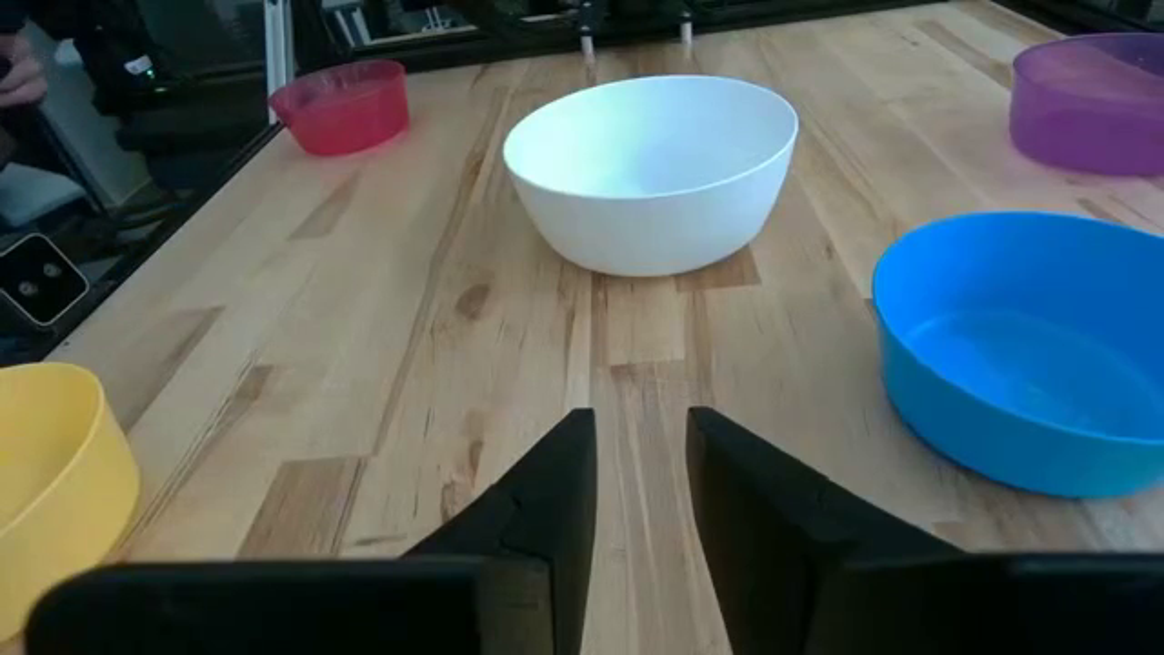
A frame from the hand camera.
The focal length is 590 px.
Planning a pinch grasp on the white bowl seen at x=652, y=164: how wide is it in cm?
=> 13.9 centimetres
nearer the camera? the white bowl seen at x=652, y=164 or the blue bowl seen at x=1028, y=355
=> The blue bowl
